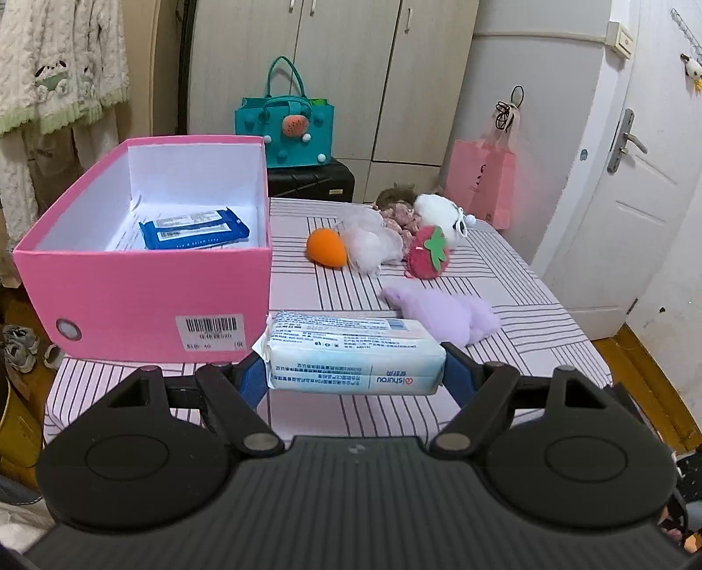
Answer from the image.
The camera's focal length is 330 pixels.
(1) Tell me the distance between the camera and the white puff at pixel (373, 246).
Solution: Around 0.367 meters.
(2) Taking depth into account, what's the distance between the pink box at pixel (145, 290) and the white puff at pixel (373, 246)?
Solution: Around 0.246 meters.
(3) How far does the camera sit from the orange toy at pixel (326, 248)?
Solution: Around 0.365 meters.
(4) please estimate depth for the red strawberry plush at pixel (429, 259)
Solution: Around 0.380 meters.
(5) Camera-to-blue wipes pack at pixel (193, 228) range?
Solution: Around 0.357 meters.
